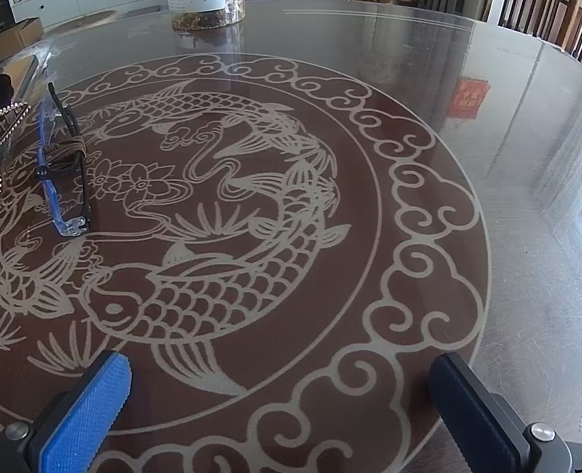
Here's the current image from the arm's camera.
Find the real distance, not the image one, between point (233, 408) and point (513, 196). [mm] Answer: about 172 mm
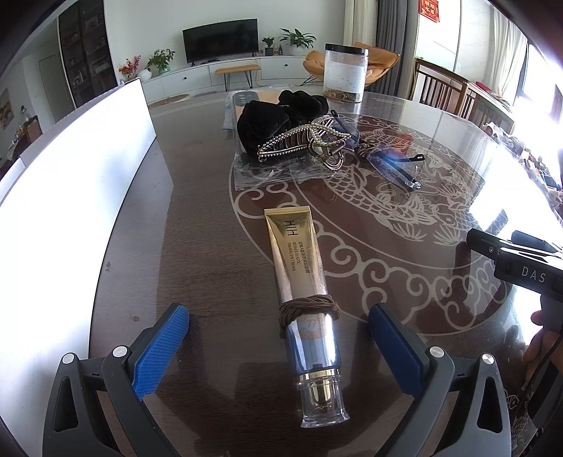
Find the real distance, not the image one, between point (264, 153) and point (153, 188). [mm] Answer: about 108 mm
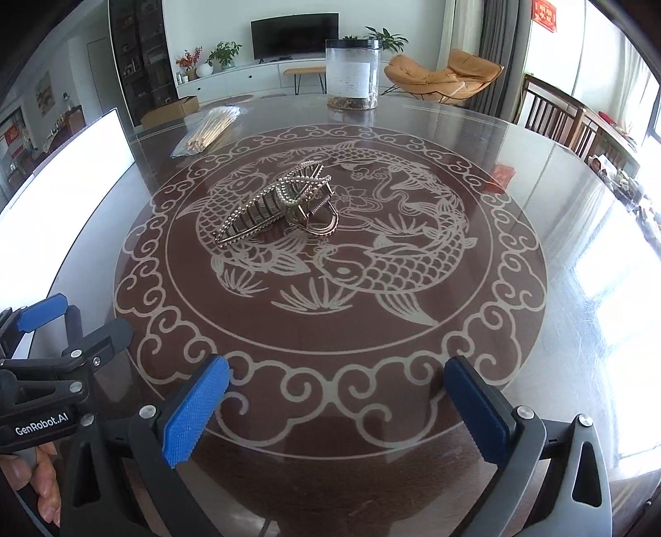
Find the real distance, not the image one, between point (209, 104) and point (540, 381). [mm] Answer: about 3094 mm
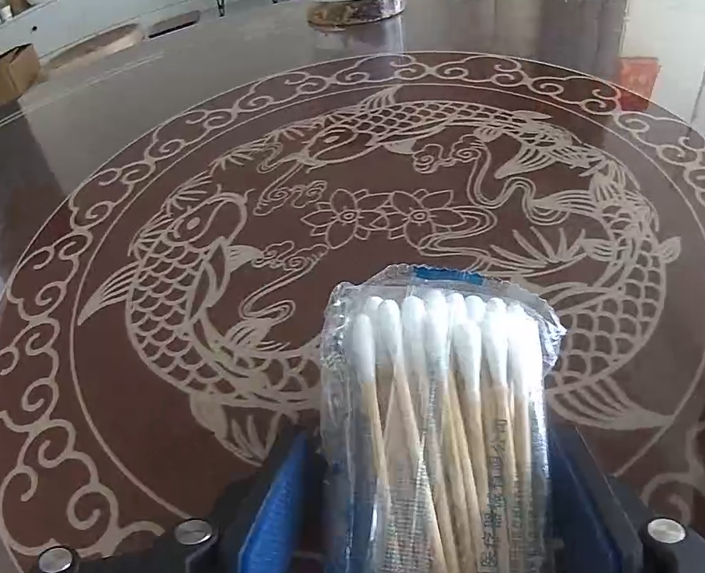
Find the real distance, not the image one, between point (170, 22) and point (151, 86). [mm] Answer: about 2376 mm
